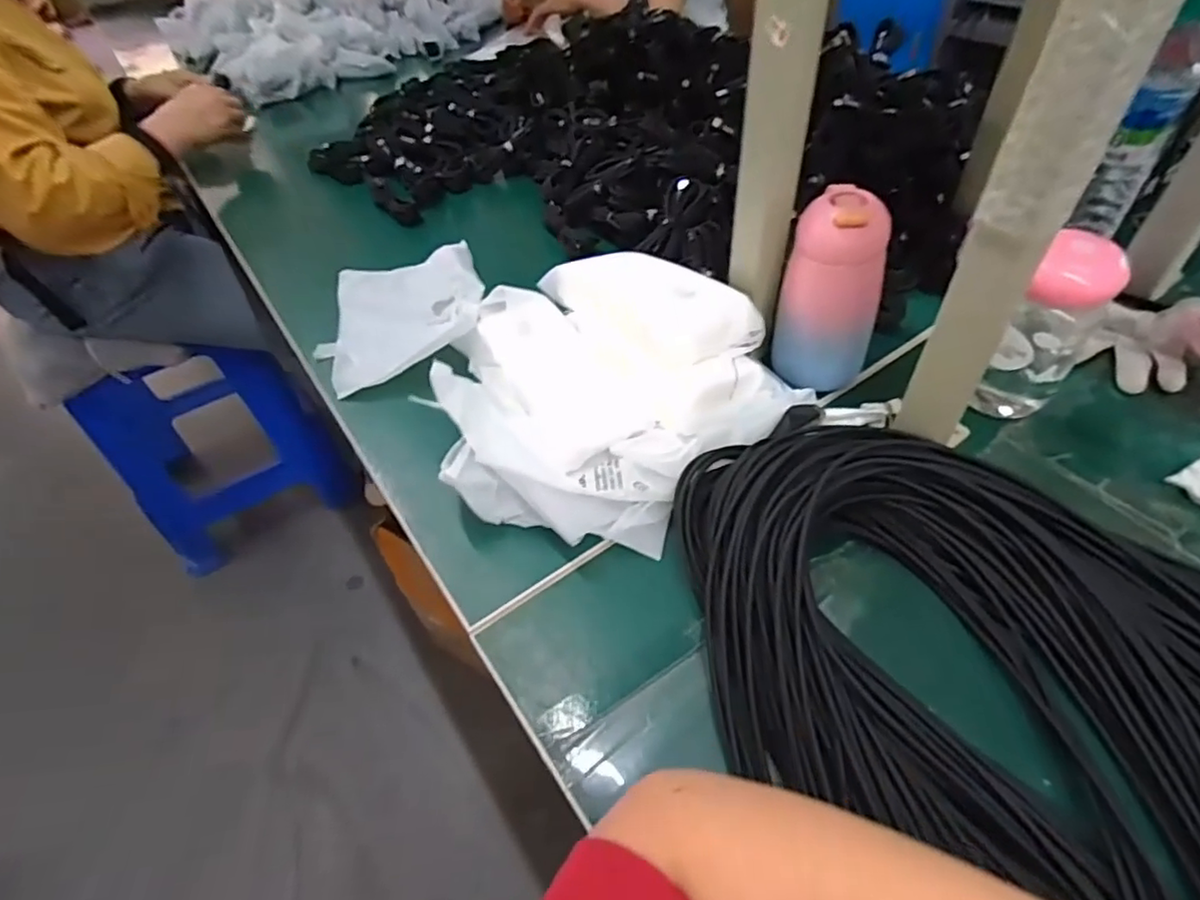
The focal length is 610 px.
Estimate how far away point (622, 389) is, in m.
0.454
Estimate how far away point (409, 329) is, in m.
0.584
